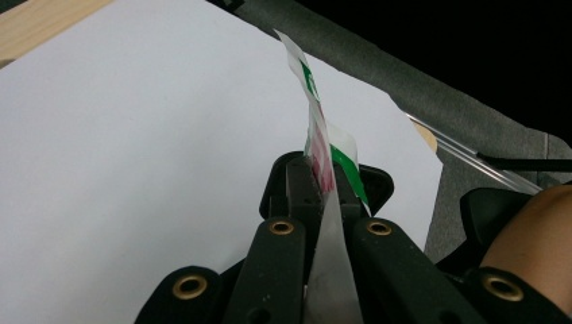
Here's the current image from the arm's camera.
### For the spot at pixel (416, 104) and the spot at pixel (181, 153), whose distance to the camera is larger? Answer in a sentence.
Between the spot at pixel (181, 153) and the spot at pixel (416, 104), the one that lies farther from the camera is the spot at pixel (416, 104).

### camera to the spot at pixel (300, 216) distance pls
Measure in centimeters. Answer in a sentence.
In camera coordinates, the spot at pixel (300, 216) has a depth of 8.6 cm.

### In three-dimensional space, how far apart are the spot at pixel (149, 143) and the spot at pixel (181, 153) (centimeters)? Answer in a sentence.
Between the spot at pixel (149, 143) and the spot at pixel (181, 153), the distance is 3.6 cm.

